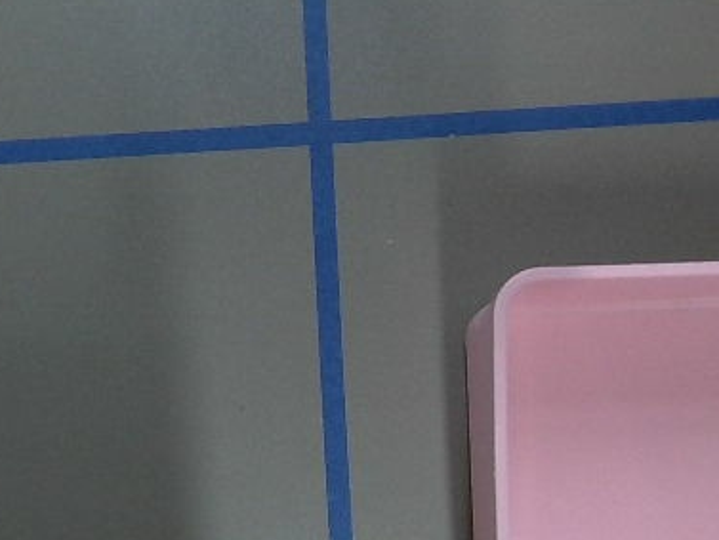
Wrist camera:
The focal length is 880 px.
### So how far away from us is the surface at <567, 321> in this picture?
0.381 m.

### In the actual world, the surface at <689, 464> is how far from the surface at <124, 420>?
0.240 m.

### depth from camera for the surface at <92, 474>
0.368 m.

### In this picture, how far from the camera is the surface at <689, 464>?
0.379 m.

### how far between the surface at <161, 468> and the surface at <92, 474>
0.030 m.

### Could you estimate how far the surface at <92, 310> is from the camera?
0.373 m.

